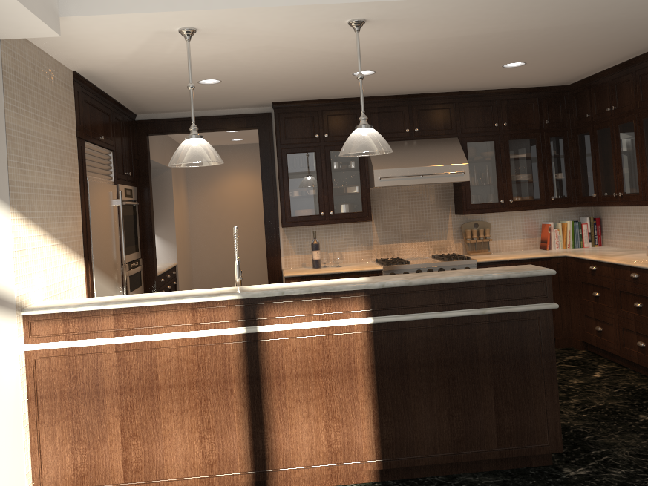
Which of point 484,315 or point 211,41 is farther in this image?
point 211,41

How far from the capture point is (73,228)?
4368 mm

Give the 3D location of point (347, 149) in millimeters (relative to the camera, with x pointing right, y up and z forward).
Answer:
(131, 533, 3710)

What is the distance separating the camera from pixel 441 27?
13.3 feet

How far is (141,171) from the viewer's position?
666cm

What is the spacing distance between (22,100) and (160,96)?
224 centimetres

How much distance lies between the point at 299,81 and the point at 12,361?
3.21m

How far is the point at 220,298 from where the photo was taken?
3.48m

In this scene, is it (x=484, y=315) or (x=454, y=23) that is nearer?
(x=484, y=315)

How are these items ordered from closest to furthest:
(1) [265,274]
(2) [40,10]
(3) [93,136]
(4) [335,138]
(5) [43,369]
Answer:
1. (2) [40,10]
2. (5) [43,369]
3. (3) [93,136]
4. (4) [335,138]
5. (1) [265,274]

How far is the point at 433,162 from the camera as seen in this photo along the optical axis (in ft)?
20.8

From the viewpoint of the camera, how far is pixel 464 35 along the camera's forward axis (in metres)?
4.28

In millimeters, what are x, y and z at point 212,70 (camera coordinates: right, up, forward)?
(-829, 1287, 4784)

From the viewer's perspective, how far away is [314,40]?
4.13m

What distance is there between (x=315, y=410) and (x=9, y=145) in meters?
2.12

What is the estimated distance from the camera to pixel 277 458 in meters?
3.58

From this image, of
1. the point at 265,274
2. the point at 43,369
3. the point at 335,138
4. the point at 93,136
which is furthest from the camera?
the point at 265,274

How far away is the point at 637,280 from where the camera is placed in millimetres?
5239

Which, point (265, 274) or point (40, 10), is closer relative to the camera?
point (40, 10)

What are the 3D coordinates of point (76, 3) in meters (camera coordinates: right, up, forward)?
(-1.28, 1.24, 3.28)

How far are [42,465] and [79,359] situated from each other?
0.57 meters

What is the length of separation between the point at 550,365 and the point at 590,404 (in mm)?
1364

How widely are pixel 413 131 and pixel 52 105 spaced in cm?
365
